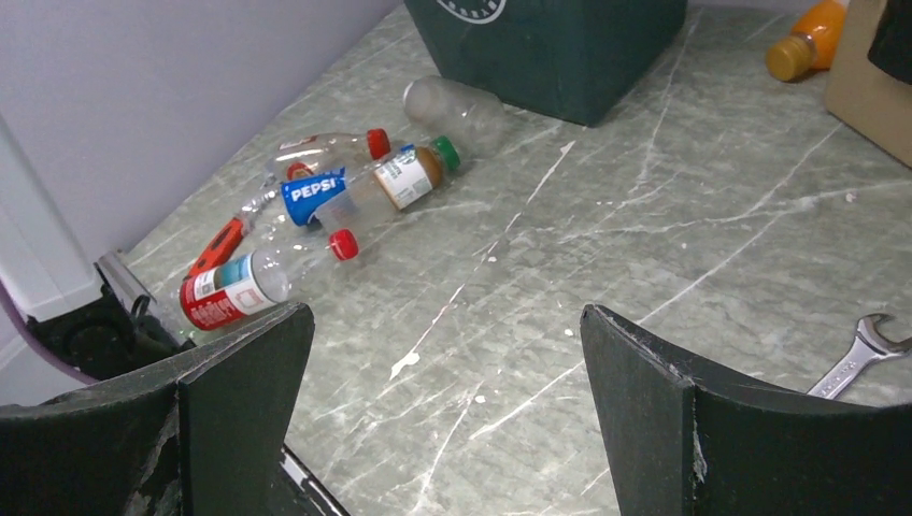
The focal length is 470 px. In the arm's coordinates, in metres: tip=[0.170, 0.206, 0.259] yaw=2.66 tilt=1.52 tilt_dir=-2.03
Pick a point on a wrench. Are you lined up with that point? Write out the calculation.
Wrench: at (872, 348)
Spot straight below the gripper: (566, 477)
Offset right in the picture ≈ 0.223 m
Offset up in the picture ≈ 0.070 m
Picture right, in the arm's axes = (cos(yaw), sin(yaw)) = (cos(2.66), sin(2.66)) = (-0.886, 0.463)
Picture up, in the arm's axes = (-sin(yaw), cos(yaw)) = (-0.463, -0.886)
Move = offset right × picture right + offset up × picture up = 0.223 × (-0.886, 0.463) + 0.070 × (-0.463, -0.886) = (-0.230, 0.041) m
New position = tip + move = (0.170, 0.206) + (-0.230, 0.041) = (-0.060, 0.247) m
Length of the move = √((-0.230)² + 0.041²) = 0.234 m
Lined up (within 0.02 m)? 0.234 ≥ 0.02, so no
